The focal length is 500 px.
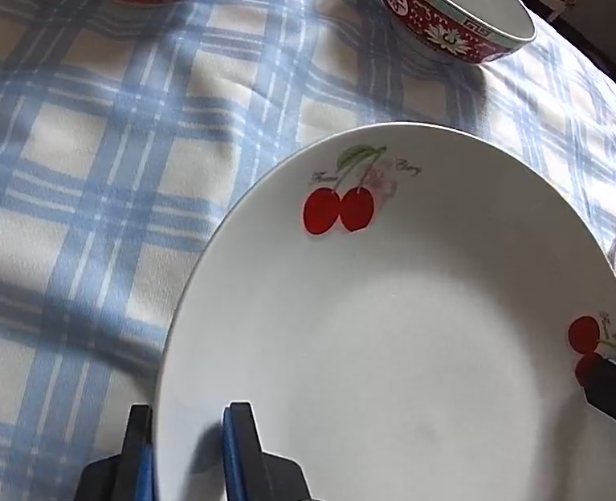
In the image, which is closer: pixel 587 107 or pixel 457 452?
pixel 457 452

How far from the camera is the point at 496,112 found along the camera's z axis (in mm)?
288

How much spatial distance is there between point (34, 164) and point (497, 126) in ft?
0.82

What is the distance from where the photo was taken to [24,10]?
0.19 metres

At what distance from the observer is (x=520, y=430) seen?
0.541 ft

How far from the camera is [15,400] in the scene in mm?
142

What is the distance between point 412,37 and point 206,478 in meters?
0.27

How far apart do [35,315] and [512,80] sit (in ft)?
1.08

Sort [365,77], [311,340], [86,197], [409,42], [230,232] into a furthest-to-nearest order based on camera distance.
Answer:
[409,42] → [365,77] → [86,197] → [311,340] → [230,232]

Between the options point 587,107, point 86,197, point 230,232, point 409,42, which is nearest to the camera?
point 230,232

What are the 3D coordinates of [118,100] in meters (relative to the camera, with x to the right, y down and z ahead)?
(-0.076, -0.064, 0.190)

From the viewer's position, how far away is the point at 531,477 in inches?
6.33

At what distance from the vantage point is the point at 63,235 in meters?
0.16

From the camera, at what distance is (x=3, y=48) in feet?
0.59

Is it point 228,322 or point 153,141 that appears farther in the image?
point 153,141

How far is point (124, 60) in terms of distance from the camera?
19.9cm

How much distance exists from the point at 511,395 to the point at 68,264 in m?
0.17

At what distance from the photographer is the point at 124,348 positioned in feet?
0.52

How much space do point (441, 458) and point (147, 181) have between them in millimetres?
146

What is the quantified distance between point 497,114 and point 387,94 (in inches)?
3.18

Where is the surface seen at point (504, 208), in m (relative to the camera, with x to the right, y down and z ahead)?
(0.073, -0.016, 0.172)

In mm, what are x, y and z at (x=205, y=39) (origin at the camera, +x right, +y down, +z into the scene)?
(-44, -102, 219)

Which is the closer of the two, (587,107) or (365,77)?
(365,77)
